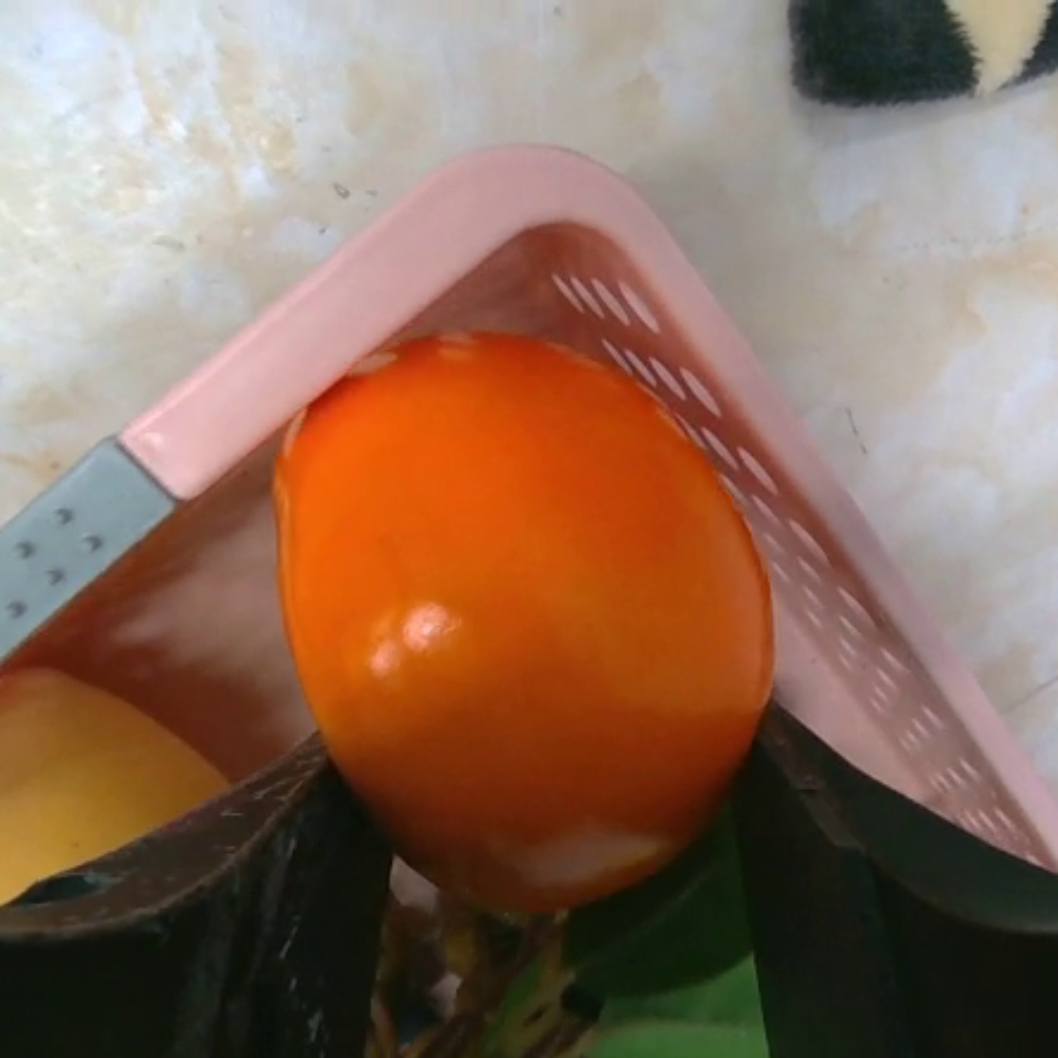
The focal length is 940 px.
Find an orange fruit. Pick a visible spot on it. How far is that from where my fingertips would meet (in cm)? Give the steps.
Where the fingertips would meet: at (575, 705), depth ~ 14.9 cm
Orange fruit: at (529, 612), depth ~ 10.4 cm
Ahead = object depth - fingertip depth = 10.4 - 14.9 = -4.5 cm
Right of the fingertips ~ -0.4 cm
Down from the fingertips ~ -1.6 cm
Total distance = sqrt(ahead**2 + right**2 + down**2) = sqrt((-4.5)**2 + (-0.4)**2 + (-1.6)**2) = 4.8 cm
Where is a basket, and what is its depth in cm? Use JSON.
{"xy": [141, 540], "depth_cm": 11.3}
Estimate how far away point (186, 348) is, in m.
0.180
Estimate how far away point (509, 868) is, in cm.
11.7
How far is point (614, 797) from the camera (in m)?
0.112
